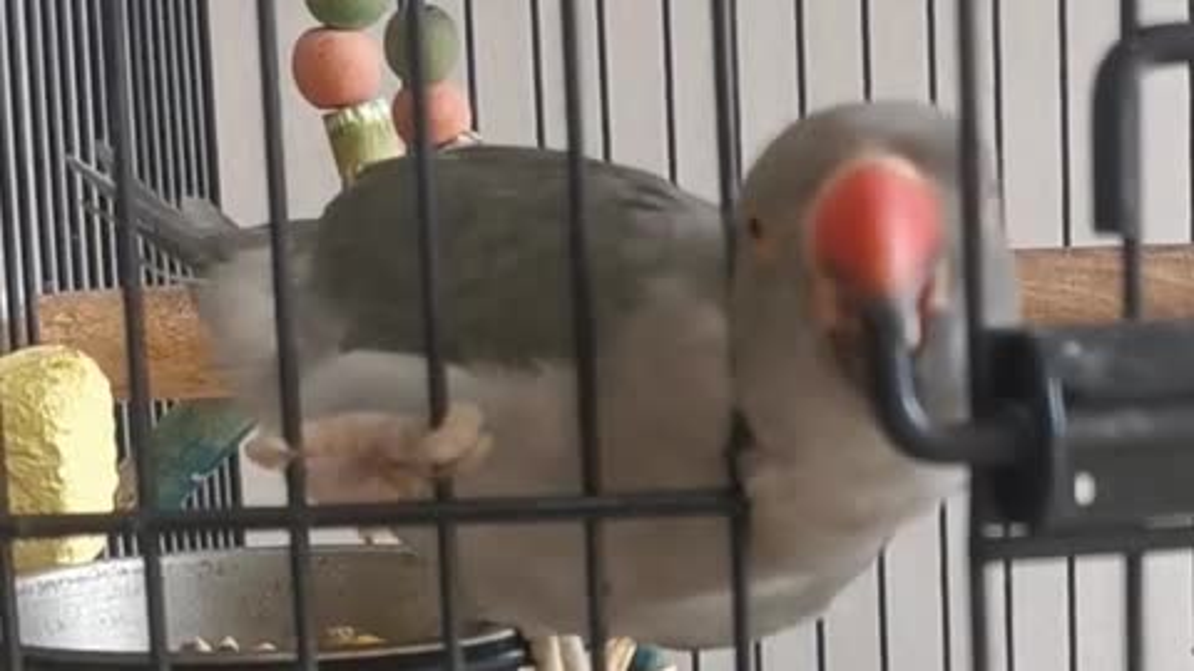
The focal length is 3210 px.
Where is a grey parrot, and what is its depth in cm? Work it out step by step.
Position in the image: (655, 364)
Edge pixels: (237, 378), (1013, 319)
Size in the image = √((1013 - 237)² + (378 - 319)²) = 778 px
True size ≈ 16.5 cm
Distance = focal length × true size / size in the image = 3210 × 16.5 / 778 = 68.1 cm
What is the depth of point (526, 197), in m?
0.732
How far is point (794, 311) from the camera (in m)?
0.631
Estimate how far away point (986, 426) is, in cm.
53.7
